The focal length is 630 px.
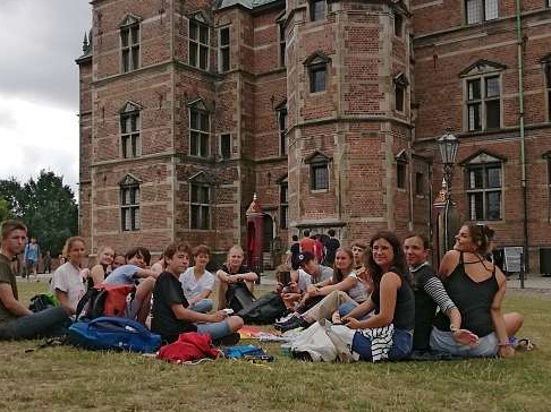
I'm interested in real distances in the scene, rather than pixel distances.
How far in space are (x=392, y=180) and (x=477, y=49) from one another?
6963mm

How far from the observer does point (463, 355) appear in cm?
661

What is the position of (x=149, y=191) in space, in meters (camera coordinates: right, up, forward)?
(-5.64, 0.63, 28.04)

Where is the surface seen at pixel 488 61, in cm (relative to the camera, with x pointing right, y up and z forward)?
(818, 556, 2453)

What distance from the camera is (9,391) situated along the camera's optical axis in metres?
4.95

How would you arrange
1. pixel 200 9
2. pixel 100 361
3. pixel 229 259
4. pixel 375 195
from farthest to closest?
pixel 200 9
pixel 375 195
pixel 229 259
pixel 100 361

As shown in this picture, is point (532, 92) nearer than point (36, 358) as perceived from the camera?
No

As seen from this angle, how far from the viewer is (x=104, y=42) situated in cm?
3017

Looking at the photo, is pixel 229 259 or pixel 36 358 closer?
pixel 36 358

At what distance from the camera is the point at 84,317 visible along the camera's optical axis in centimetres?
758

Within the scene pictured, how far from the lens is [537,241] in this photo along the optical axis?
75.8ft

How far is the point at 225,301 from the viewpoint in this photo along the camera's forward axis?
10.7m

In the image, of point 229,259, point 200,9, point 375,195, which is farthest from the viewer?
point 200,9

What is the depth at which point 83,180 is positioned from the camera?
35.6 metres

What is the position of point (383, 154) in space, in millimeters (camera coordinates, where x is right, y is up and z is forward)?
(3787, 1803, 22171)

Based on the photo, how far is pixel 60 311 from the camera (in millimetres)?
7852

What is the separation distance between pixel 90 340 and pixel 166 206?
20.6 metres

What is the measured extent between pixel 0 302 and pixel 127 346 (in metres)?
1.95

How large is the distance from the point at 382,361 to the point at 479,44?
2111 centimetres

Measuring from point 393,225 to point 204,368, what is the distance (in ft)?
55.4

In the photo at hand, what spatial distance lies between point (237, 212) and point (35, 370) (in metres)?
23.0

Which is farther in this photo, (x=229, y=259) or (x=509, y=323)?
(x=229, y=259)

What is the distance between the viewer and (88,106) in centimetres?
3631
